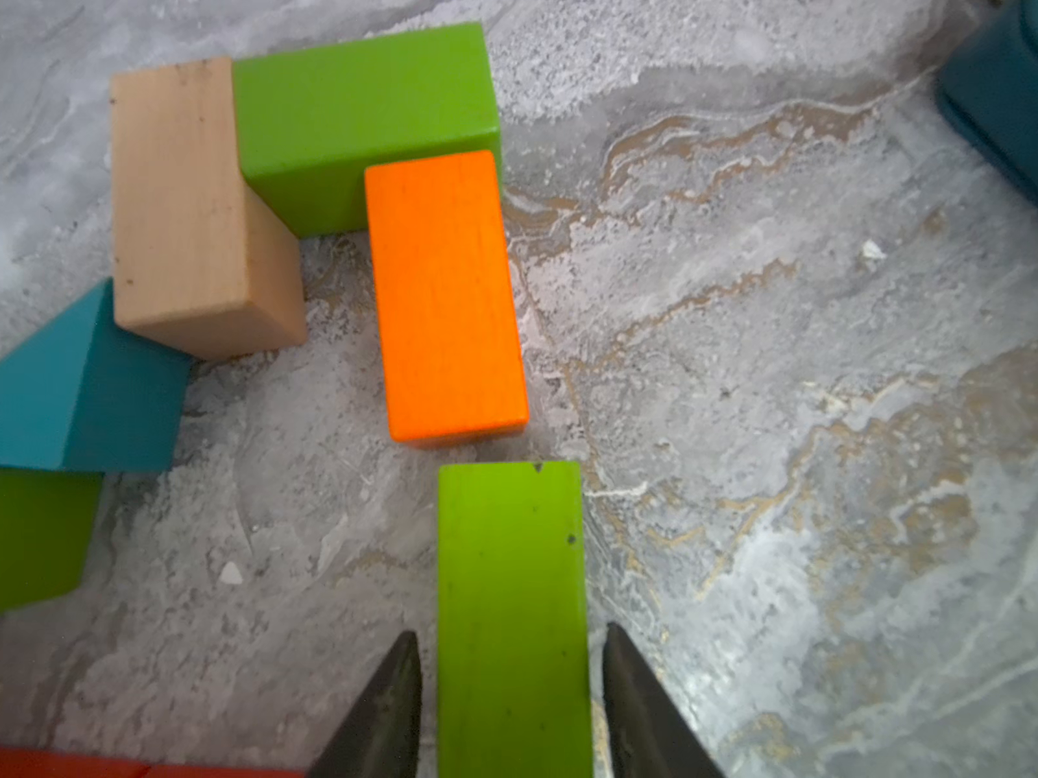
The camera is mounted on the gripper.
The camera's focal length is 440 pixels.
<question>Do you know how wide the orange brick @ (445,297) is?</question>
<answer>about 2.9 cm</answer>
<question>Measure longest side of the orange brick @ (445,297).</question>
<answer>about 6.0 cm</answer>
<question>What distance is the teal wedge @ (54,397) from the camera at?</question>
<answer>about 9.0 cm</answer>
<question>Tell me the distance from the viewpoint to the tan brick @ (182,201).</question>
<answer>about 9.6 cm</answer>
